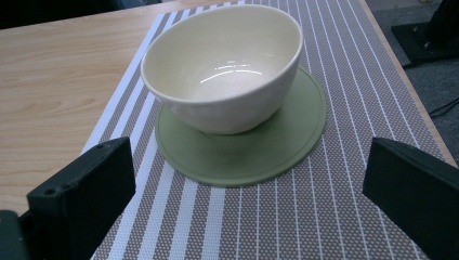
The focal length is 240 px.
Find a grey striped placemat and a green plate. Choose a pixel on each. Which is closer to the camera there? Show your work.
Grey striped placemat: at (304, 217), depth ~ 15.6 cm
Green plate: at (238, 159), depth ~ 18.7 cm
Depths: 15.6 < 18.7
Closer to the camera: grey striped placemat
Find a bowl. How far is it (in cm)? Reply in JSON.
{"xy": [219, 65], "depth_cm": 23.3}
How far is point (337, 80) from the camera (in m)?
0.225
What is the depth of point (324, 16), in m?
0.298
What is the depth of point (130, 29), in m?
0.386
